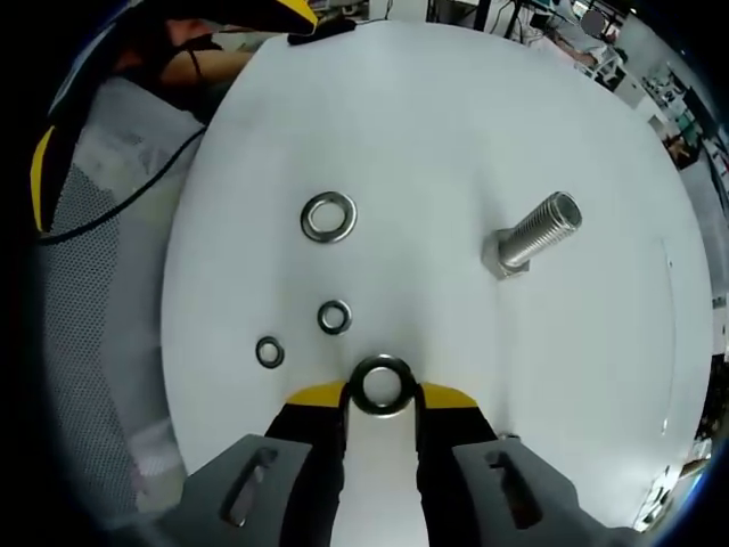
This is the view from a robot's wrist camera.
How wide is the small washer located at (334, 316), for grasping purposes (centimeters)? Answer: About 1.9 cm.
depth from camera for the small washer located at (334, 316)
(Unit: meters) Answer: About 0.130 m from the camera.
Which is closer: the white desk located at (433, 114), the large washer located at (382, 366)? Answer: Closer: the large washer
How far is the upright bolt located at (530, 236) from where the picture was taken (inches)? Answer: 3.7 in, roughly.
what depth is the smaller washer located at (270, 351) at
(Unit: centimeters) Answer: Approximately 12.7 cm.
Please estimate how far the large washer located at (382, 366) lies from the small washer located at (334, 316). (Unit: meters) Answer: That's roughly 0.038 m.
